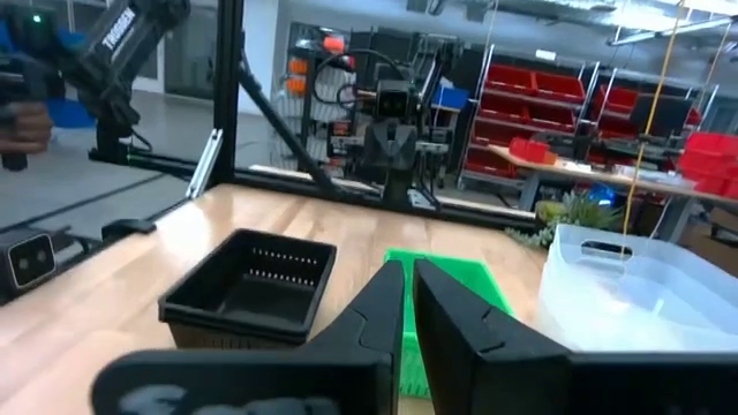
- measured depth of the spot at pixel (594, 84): 349.3 cm
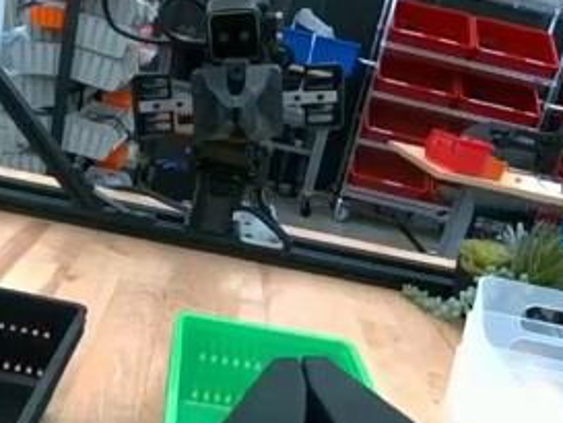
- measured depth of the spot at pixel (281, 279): 70.4 cm
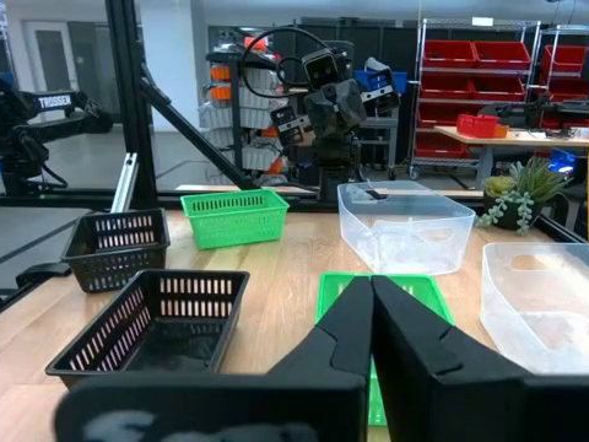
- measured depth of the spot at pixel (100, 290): 47.2 cm
